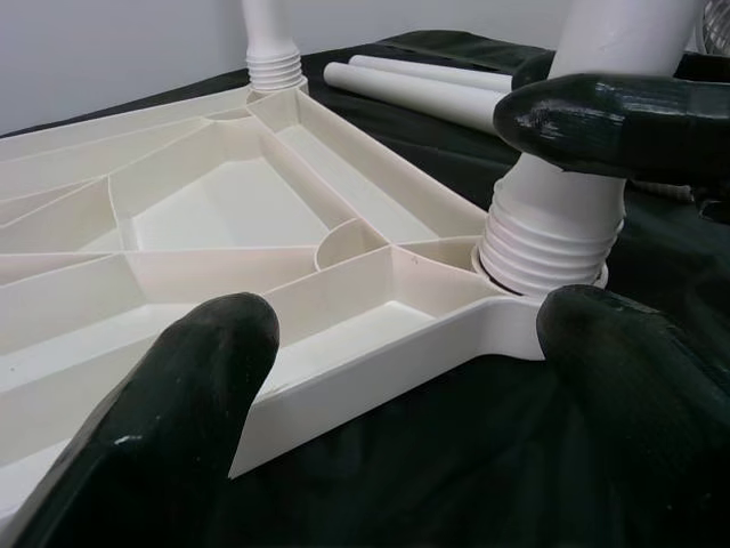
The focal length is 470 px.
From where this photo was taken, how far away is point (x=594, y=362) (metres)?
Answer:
Estimated at 0.079 metres.
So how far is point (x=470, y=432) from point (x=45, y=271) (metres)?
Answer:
0.179 metres
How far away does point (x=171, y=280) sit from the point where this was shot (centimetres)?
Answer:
Point (x=171, y=280) sits about 19.6 centimetres away.
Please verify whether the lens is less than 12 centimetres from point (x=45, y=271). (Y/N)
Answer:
N.
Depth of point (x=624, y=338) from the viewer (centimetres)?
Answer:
7.4 centimetres or so.
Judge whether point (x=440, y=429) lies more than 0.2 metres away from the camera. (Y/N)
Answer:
N.
